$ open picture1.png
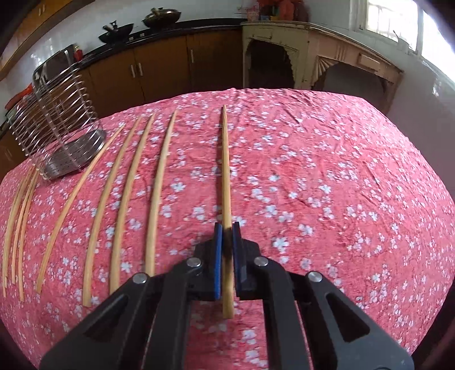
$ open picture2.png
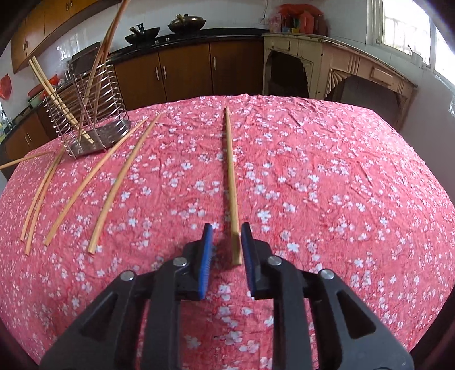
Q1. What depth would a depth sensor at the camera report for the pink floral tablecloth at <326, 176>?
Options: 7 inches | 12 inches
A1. 7 inches

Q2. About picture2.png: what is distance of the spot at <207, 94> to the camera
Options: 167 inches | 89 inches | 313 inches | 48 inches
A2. 48 inches

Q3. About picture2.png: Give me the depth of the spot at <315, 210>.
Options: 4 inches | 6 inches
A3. 6 inches

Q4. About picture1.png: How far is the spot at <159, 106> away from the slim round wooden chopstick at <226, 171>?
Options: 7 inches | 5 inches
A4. 7 inches

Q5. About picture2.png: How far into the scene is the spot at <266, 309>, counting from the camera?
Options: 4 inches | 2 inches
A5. 4 inches

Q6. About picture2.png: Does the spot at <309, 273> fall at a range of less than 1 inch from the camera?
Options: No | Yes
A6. No

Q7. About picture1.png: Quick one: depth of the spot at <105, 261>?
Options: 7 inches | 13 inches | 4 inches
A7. 4 inches

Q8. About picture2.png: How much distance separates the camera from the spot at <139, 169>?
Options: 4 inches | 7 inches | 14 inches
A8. 7 inches

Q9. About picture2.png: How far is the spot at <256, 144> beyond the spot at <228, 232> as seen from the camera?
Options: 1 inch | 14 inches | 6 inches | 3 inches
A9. 3 inches

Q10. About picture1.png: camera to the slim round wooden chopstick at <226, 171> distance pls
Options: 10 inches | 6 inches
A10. 6 inches

